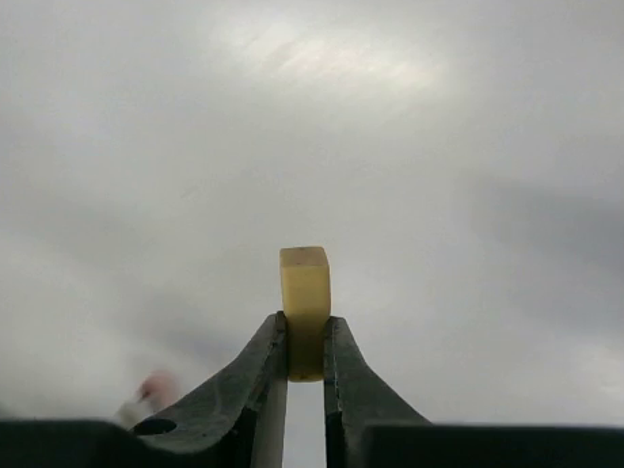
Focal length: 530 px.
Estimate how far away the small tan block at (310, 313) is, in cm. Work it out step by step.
Physical span ≈ 1.2 cm
Edges: (285, 315), (330, 312)
Apparent span = sqrt((330 - 285)^2 + (315 - 312)^2) = 45 px
Distance = focal length * physical span / apparent span = 530 * 1.2 / 45 = 14.1 cm
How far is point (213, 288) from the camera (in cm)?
38.8
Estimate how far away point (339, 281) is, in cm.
34.9
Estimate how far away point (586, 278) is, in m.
0.293
